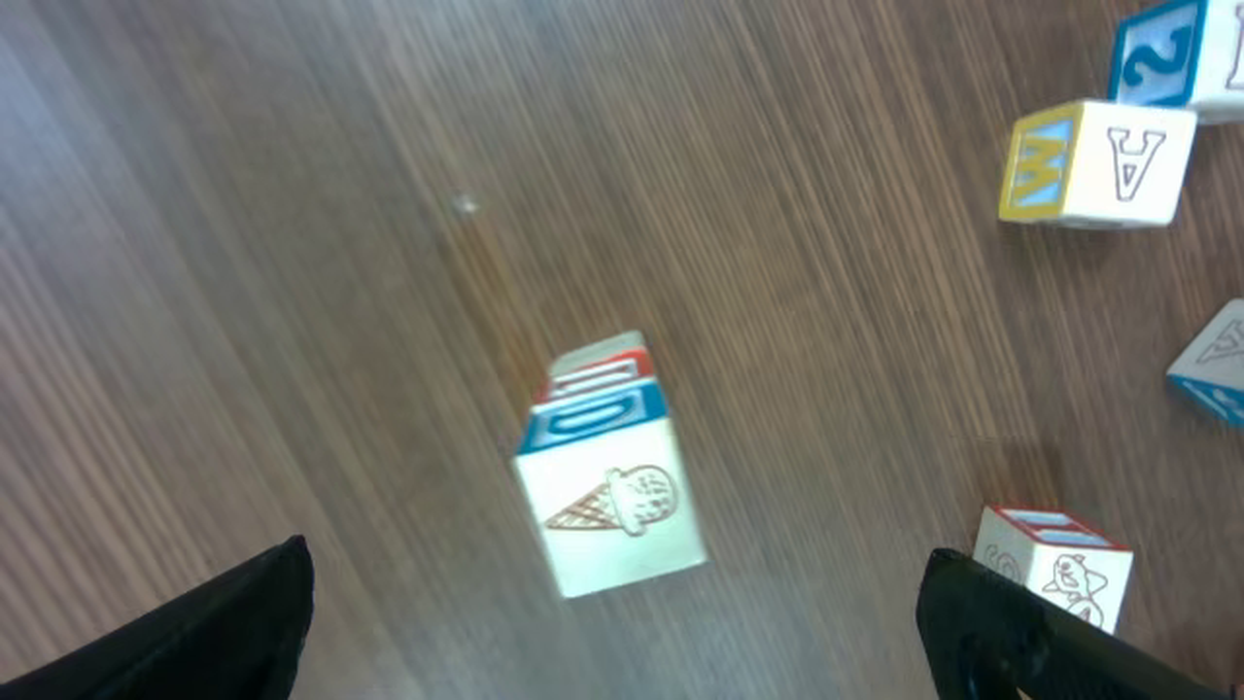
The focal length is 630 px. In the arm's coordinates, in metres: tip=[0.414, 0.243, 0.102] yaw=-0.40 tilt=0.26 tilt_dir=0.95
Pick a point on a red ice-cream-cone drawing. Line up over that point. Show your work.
Red ice-cream-cone drawing: pixel (632, 502)
Spot straight below the gripper: (609, 517)
Offset right in the picture ~ 0.004 m
Offset up in the picture ~ 0.003 m
Picture right, in the arm's axes = (cos(yaw), sin(yaw)) = (cos(-0.40), sin(-0.40)) = (0.921, -0.389)
Picture up, in the arm's axes = (-sin(yaw), cos(yaw)) = (0.389, 0.921)
Move = offset right * picture right + offset up * picture up = 0.004 * (0.921, -0.389) + 0.003 * (0.389, 0.921) = (0.005, 0.001) m
Goal = tip + move = (0.414, 0.243) + (0.005, 0.001) = (0.419, 0.244) m
Distance to move = sqrt(0.005**2 + 0.001**2) = 0.005 m
Already lined up (within 0.02 m)? 0.005 < 0.02, so yes
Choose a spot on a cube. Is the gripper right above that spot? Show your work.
Cube: pixel (1038, 545)
Spot straight below the gripper: (609, 517)
Offset right in the picture ~ 0.131 m
Offset up in the picture ~ -0.039 m
Picture right, in the arm's axes = (cos(yaw), sin(yaw)) = (cos(-0.40), sin(-0.40)) = (0.921, -0.389)
Picture up, in the arm's axes = (-sin(yaw), cos(yaw)) = (0.389, 0.921)
Move = offset right * picture right + offset up * picture up = 0.131 * (0.921, -0.389) + (-0.039) * (0.389, 0.921) = (0.105, -0.087) m
Goal = tip + move = (0.414, 0.243) + (0.105, -0.087) = (0.519, 0.156) m
Distance to move = sqrt(0.105**2 + (-0.087)**2) = 0.136 m
Lined up (within 0.02 m)? 0.136 >= 0.02, so no
